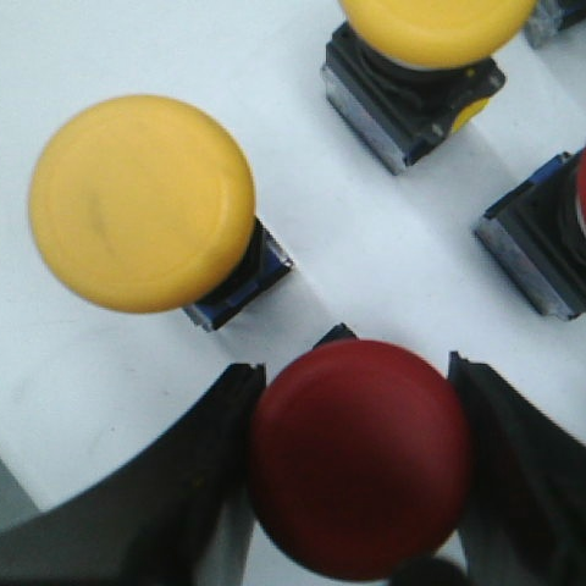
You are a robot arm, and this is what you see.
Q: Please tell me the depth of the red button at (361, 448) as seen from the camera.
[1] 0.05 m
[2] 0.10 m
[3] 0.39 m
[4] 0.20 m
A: 2
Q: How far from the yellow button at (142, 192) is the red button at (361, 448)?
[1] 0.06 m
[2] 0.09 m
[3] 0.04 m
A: 1
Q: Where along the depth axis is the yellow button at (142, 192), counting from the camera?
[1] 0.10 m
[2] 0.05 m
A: 1
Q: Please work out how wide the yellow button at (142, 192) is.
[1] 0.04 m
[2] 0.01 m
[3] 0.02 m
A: 1
